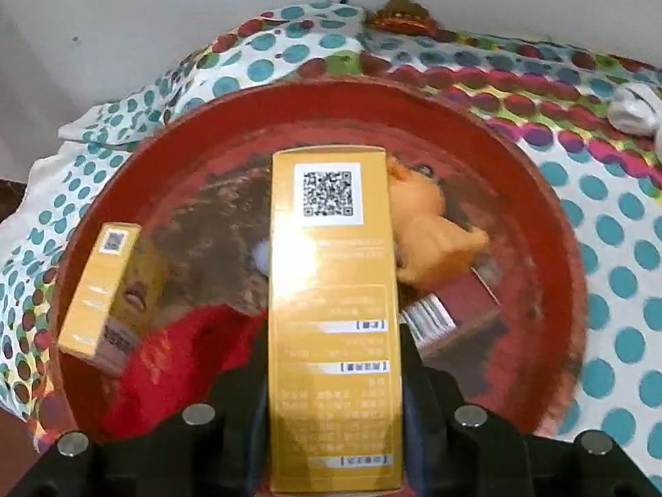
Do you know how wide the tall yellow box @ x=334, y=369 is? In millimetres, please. 29 millimetres.
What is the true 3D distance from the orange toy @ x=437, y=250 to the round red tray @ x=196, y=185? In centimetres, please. 19.6 centimetres.
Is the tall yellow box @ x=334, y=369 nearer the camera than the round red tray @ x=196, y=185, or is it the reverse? The tall yellow box.
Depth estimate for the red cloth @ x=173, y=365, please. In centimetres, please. 18.8 centimetres.
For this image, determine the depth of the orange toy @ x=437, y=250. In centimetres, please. 21.2 centimetres.
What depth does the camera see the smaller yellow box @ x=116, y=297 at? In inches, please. 8.4 inches.
